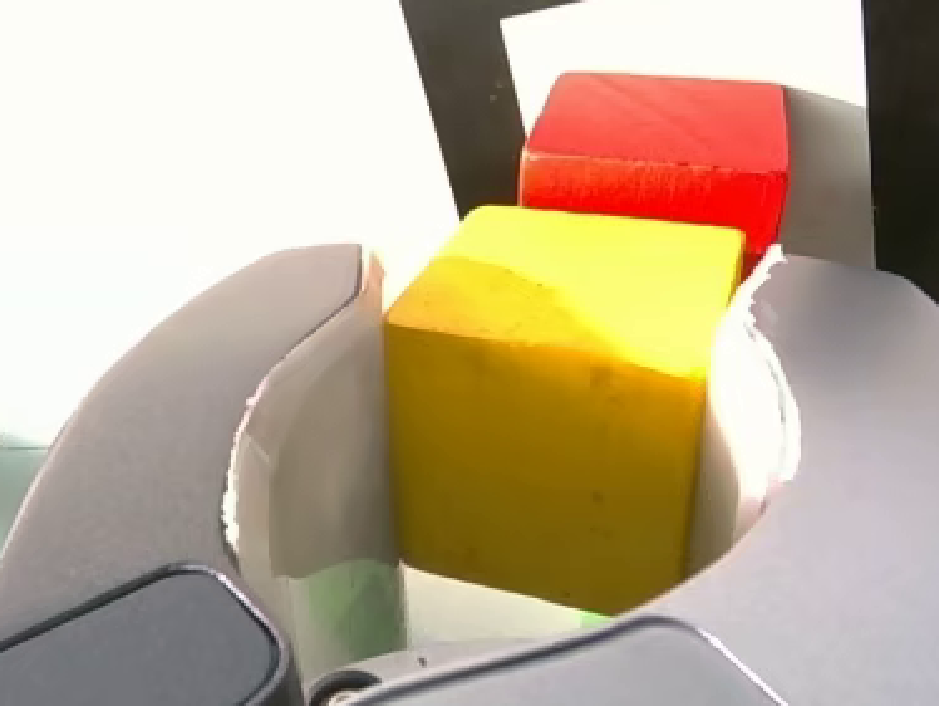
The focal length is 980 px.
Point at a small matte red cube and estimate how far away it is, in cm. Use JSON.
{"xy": [694, 152], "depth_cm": 15.1}
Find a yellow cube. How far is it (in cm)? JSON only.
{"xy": [536, 448], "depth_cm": 11.3}
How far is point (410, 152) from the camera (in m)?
0.204
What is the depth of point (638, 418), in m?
0.107
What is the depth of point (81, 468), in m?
0.084
